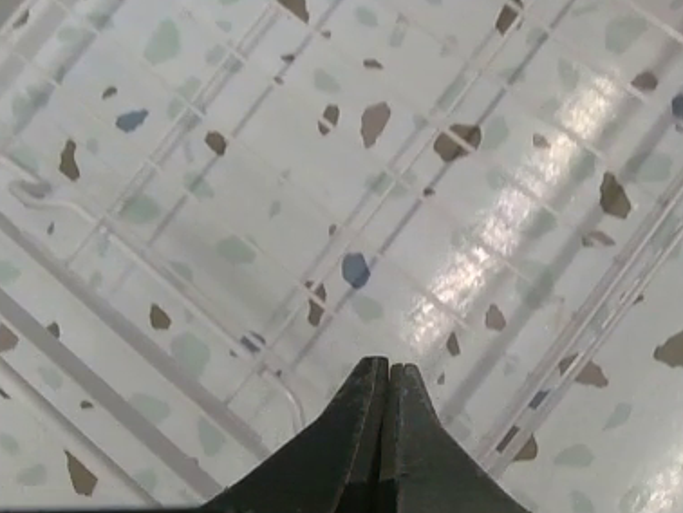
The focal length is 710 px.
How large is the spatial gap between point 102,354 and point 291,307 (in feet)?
0.291

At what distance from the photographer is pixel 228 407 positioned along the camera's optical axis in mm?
312

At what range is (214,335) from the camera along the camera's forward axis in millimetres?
317

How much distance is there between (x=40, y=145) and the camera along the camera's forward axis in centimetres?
34.6

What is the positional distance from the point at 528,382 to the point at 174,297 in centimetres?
15.9

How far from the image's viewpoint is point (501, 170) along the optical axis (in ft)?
0.979

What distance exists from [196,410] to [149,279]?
62 millimetres

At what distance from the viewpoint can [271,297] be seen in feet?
1.029

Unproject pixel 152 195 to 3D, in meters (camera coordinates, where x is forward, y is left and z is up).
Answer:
(0.331, 0.084, 0.027)

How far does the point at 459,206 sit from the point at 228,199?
103 mm

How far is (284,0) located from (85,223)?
13.6 cm

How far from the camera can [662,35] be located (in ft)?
0.951

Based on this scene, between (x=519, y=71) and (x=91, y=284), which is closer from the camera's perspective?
(x=519, y=71)

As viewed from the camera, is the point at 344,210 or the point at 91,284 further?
the point at 91,284

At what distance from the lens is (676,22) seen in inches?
11.38

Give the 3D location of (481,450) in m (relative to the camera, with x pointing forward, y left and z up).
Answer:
(0.286, -0.058, -0.080)

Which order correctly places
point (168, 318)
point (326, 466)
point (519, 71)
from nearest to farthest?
point (326, 466), point (519, 71), point (168, 318)

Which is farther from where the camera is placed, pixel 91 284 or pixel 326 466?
pixel 91 284

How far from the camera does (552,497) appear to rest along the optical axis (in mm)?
278

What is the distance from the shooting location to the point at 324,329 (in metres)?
0.307

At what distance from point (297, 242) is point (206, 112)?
0.074 m

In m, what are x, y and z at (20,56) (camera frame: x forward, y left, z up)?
(0.353, 0.151, 0.095)

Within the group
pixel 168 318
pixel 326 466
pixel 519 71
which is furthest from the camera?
pixel 168 318
